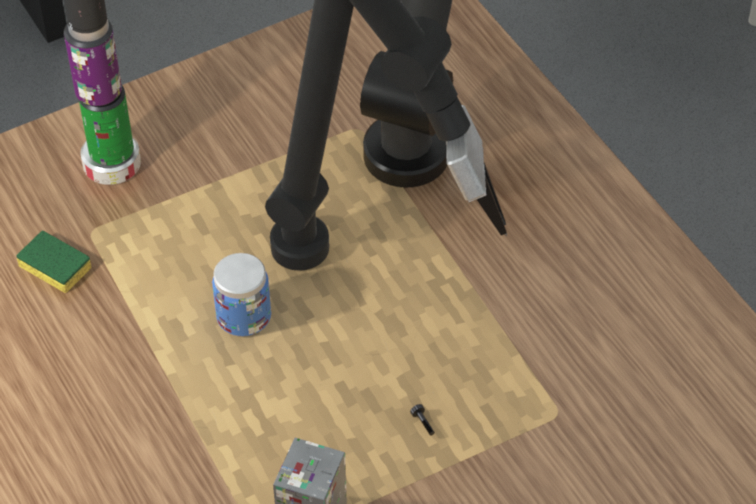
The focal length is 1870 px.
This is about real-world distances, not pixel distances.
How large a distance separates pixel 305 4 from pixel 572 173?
4.262 ft

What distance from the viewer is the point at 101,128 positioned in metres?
2.643

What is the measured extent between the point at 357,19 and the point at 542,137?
1.237ft

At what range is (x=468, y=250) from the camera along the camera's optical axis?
2.651 m

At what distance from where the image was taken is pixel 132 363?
253.0cm

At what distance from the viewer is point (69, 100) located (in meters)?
3.727

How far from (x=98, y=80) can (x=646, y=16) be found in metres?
1.622

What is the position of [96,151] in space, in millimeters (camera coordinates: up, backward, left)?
(144, -2686, 405)

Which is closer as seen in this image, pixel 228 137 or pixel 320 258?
pixel 320 258

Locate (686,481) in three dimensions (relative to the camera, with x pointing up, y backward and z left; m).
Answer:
(-0.296, -2.408, -0.397)

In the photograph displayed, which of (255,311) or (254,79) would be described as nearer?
(255,311)

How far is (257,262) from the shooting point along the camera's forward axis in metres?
2.513

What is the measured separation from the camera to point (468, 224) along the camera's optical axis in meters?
2.681

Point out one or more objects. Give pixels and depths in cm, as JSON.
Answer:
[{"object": "bolt", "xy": [419, 413], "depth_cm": 246.0}, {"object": "can", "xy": [108, 131], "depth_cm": 264.8}]

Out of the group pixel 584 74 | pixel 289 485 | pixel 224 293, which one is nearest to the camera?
pixel 289 485

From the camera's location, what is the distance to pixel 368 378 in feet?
8.242

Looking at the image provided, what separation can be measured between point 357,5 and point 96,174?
664 mm

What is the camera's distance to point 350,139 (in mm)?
2786
